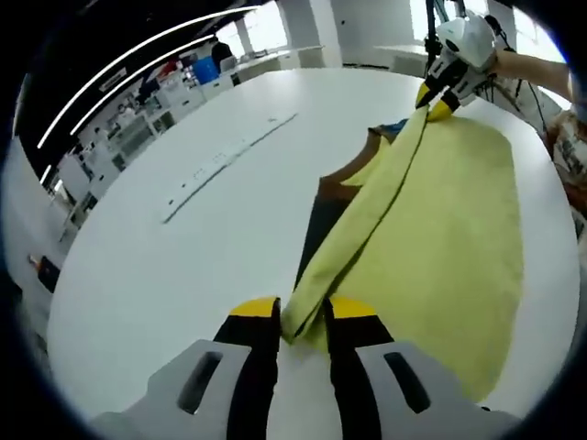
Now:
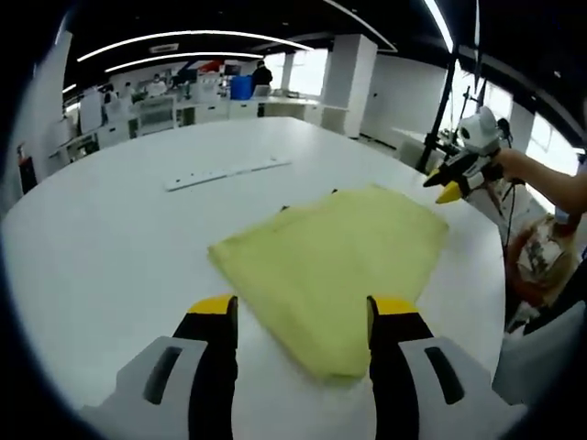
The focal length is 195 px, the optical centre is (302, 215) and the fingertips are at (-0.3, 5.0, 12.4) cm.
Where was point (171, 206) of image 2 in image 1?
[173, 234]
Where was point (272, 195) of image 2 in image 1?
[287, 163]
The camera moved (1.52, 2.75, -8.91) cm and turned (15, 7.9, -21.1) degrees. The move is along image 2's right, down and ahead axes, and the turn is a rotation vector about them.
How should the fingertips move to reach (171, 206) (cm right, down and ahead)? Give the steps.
Same point in image 1: (173, 234)
Lens distortion: large, but it has little effect on this depth
Without the rotation = (173, 234) rotated by (-15, -7.9, 21.1) degrees = (118, 230)
Parallax in x = 118 - 171 = -53 px
Pixels from centre = 118 - 302 = -184 px
Depth = (focal length · move right - pixels from centre · move ahead) / parallax = (195 · 1.52 - (-184) · (-8.91)) / (-53) = (296.4 - 1639.44) / (-53) = -1343.04 / (-53) = 25.3 cm
Right of the camera ≈ -20.2 cm
Down from the camera ≈ -1.4 cm
From the fingertips = (right, down, depth) - fingertips = (-20.2, -1.4, 25.3) - (-0.3, 5.0, 12.4) = (-19.9, -6.4, 12.9) cm
Between the fingers? no
